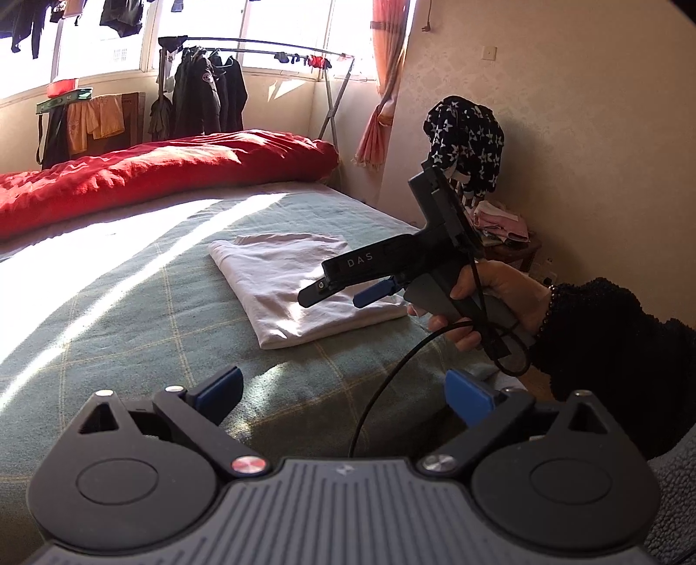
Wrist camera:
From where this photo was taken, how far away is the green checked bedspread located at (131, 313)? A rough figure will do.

37 centimetres.

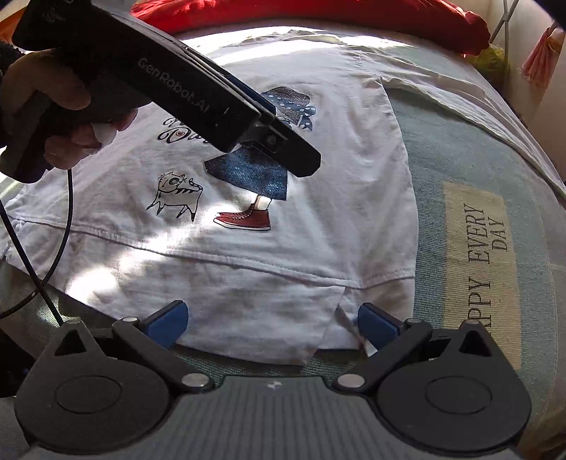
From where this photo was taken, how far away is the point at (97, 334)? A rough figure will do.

8 centimetres.

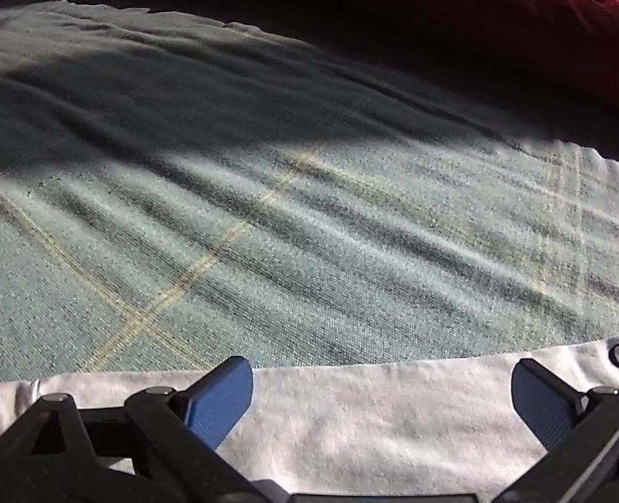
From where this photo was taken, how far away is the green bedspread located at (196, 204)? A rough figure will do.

26 centimetres.

